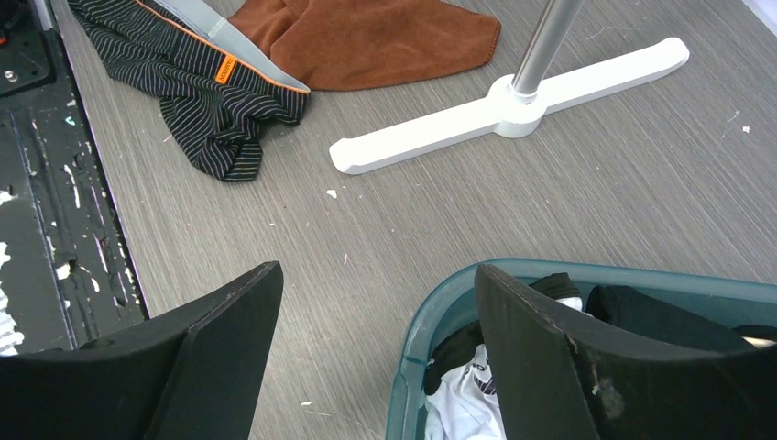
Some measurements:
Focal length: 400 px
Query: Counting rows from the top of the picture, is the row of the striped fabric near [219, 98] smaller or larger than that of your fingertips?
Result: smaller
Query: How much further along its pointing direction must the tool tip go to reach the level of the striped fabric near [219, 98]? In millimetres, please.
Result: around 237 mm
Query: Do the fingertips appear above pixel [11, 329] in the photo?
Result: yes
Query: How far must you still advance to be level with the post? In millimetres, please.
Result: around 228 mm
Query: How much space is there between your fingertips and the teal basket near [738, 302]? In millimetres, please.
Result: around 276 mm
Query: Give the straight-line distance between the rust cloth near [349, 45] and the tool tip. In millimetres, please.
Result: around 302 mm
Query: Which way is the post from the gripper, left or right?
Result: right
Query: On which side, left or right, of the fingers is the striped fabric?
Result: left
